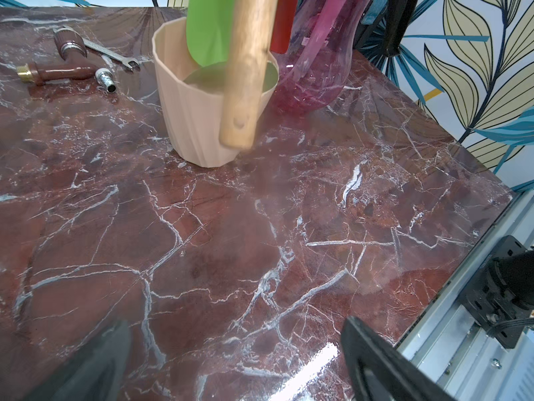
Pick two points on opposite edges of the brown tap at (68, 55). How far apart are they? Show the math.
Real size: about 7.4 cm
Endpoints: (66, 77), (71, 28)
Size in pixels = sqrt((71 - 66)^2 + (77 - 28)^2) = 49 px
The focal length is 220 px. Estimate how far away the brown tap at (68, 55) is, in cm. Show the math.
Distance = focal length * real size / size in pixels = 220 * 7.4 / 49 = 33.2 cm
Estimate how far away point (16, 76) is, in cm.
31.8
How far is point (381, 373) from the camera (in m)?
0.071
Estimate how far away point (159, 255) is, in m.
0.247
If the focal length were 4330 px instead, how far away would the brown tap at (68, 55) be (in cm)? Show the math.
Distance = focal length * real size / size in pixels = 4330 * 7.4 / 49 = 653.9 cm
